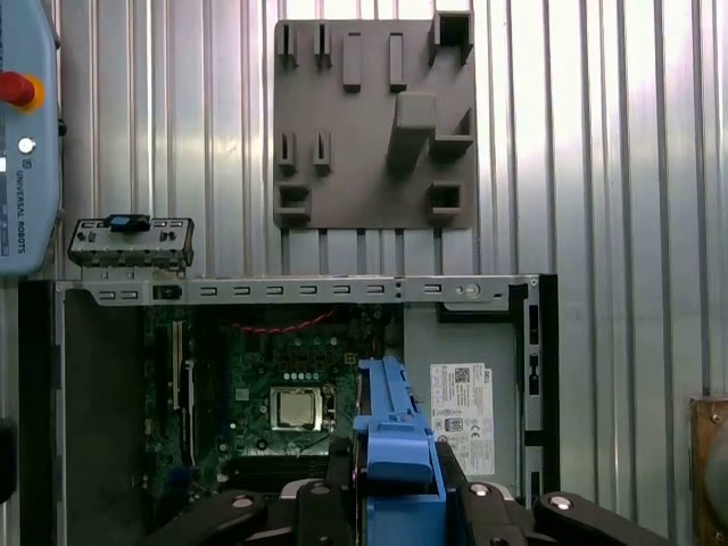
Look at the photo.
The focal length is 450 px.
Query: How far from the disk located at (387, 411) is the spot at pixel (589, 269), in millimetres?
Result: 383
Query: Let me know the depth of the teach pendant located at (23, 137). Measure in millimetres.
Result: 427
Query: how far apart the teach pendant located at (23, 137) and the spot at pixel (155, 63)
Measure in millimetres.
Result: 147
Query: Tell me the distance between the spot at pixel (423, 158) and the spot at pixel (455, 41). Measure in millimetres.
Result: 124
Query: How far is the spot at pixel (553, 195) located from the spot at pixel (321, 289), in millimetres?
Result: 301
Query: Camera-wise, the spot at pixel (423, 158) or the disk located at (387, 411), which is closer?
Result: disk located at (387, 411)
